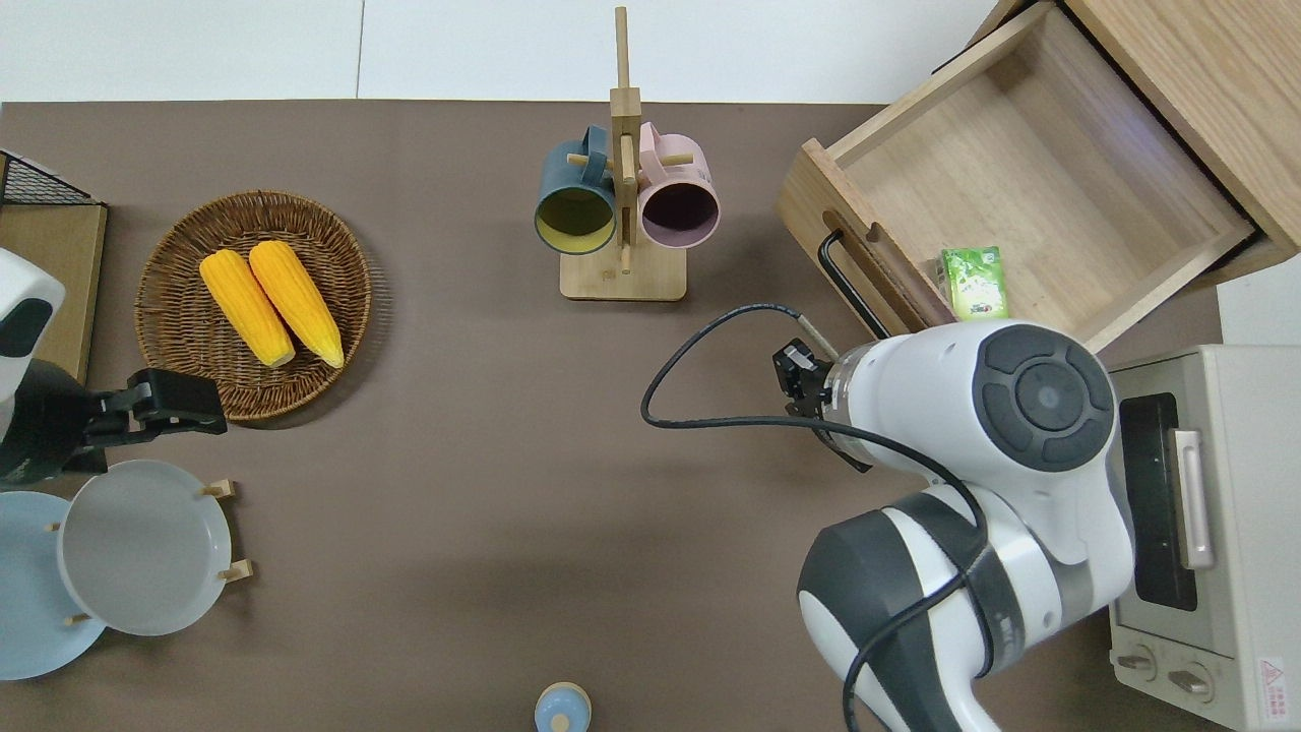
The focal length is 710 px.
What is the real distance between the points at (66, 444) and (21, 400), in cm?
4.0
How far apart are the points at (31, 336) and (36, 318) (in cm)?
0.9
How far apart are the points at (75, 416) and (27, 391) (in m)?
0.032
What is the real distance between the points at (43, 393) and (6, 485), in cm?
5.9
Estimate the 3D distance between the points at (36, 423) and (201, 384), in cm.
9.9
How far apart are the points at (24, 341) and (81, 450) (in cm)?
10.7
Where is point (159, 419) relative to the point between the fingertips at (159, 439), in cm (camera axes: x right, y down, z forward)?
4.1, -2.0, -5.9
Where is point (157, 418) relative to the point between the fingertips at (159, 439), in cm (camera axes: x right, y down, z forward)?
4.1, -2.0, -6.0
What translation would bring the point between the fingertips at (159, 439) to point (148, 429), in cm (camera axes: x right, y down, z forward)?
3.9, -1.3, -6.6
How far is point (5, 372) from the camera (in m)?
0.344
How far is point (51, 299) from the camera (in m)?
0.354
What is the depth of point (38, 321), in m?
0.352
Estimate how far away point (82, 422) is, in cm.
40.4
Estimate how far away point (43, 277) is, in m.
0.349
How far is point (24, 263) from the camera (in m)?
0.350
